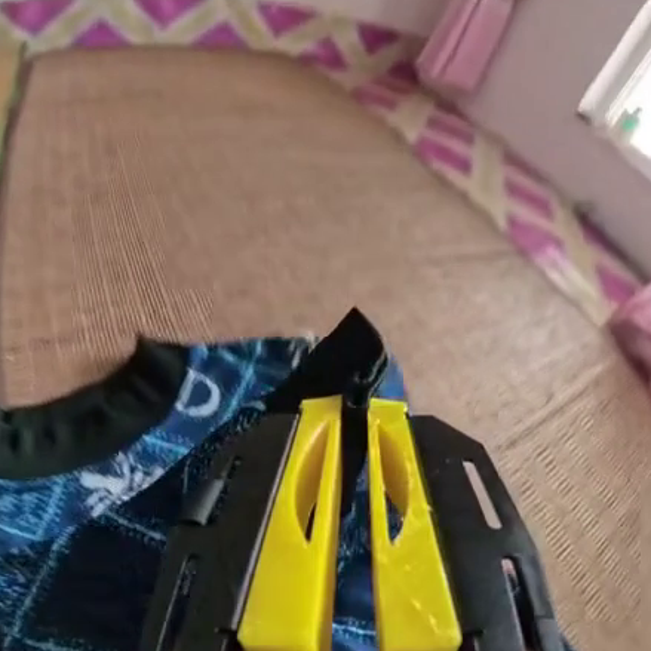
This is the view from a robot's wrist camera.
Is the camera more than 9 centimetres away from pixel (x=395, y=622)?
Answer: no
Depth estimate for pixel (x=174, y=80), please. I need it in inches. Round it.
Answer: 41 inches
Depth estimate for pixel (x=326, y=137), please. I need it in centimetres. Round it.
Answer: 101 centimetres
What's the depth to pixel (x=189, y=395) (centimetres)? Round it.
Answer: 41 centimetres
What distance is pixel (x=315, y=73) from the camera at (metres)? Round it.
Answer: 1.44 metres
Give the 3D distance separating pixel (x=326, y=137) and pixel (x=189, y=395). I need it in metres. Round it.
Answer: 0.82 metres
